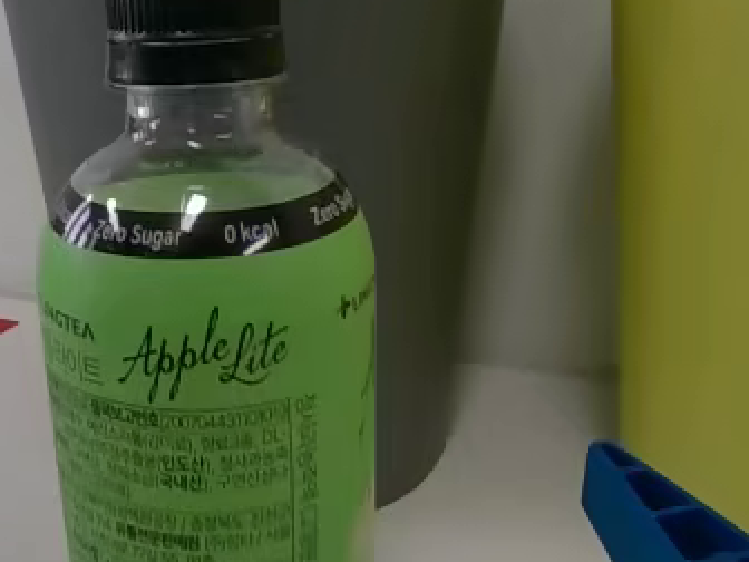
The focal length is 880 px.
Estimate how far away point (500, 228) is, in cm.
42.8
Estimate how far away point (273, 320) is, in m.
0.139
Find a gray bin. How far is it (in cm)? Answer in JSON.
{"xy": [391, 21], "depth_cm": 25.9}
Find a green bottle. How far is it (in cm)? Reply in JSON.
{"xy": [210, 322], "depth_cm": 13.6}
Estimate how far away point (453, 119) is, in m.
0.297
